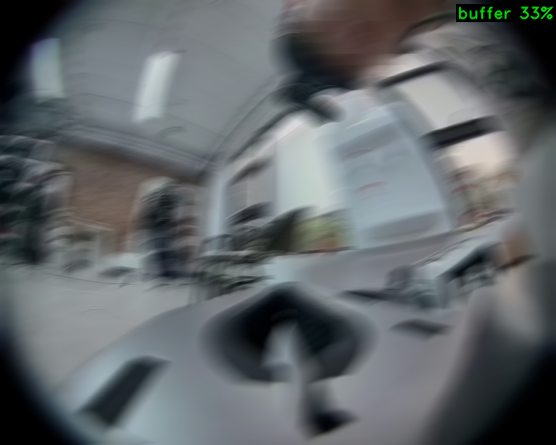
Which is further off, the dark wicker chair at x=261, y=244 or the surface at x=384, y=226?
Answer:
the dark wicker chair at x=261, y=244
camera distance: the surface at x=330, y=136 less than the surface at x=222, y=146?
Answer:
yes
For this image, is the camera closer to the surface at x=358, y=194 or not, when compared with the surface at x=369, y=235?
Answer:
no
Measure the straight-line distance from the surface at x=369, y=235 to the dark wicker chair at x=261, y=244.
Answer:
roughly 31.7 cm
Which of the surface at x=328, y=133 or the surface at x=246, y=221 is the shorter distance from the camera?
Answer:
the surface at x=328, y=133
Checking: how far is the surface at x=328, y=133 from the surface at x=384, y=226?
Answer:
roughly 39.7 cm
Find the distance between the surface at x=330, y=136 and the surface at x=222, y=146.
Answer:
roughly 262.8 cm
